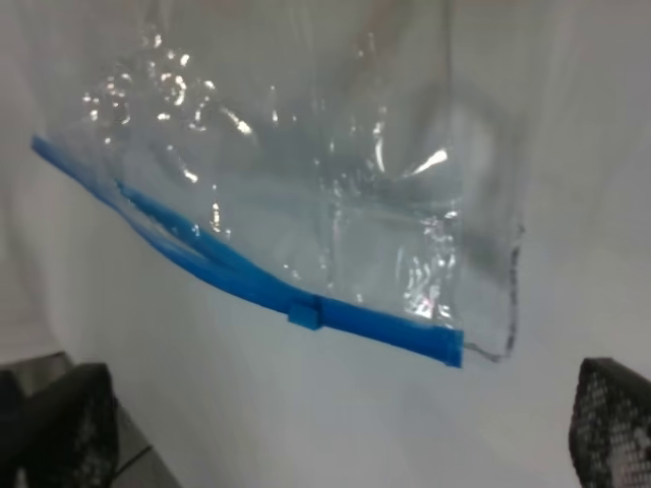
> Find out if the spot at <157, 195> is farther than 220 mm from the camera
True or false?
True
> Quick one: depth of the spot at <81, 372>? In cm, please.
11.0
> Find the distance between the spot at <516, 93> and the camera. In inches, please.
6.2
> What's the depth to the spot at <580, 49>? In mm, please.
144
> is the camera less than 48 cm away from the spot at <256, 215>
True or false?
True
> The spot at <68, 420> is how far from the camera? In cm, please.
10.0
